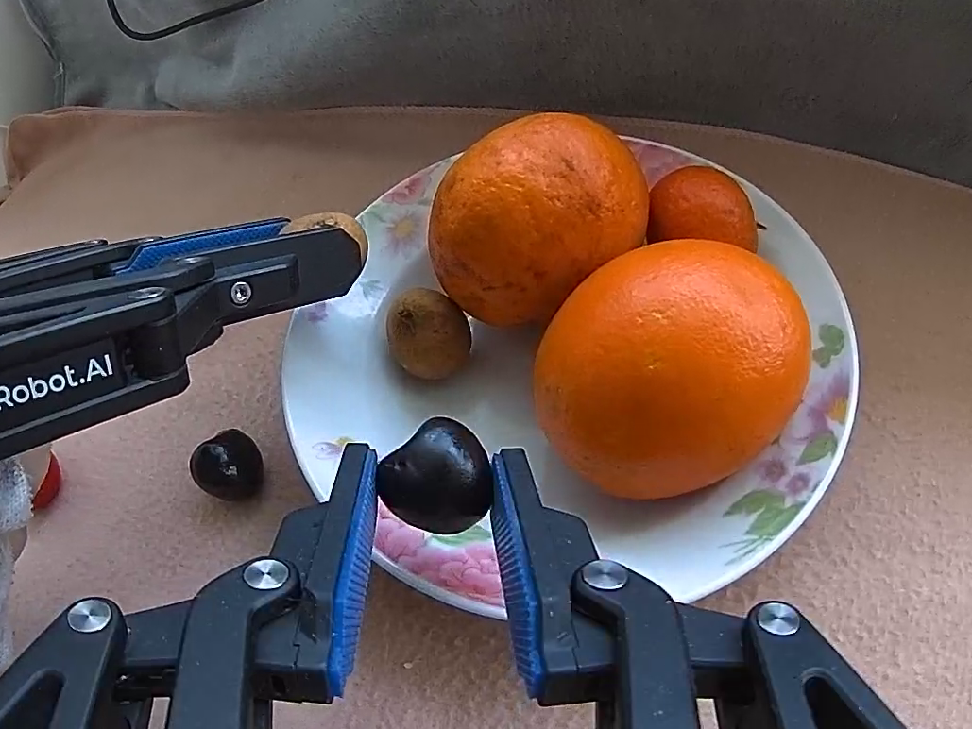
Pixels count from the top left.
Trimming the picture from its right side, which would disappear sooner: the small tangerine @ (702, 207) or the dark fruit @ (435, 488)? The small tangerine
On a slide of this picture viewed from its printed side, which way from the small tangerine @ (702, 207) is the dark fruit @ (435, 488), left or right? Left
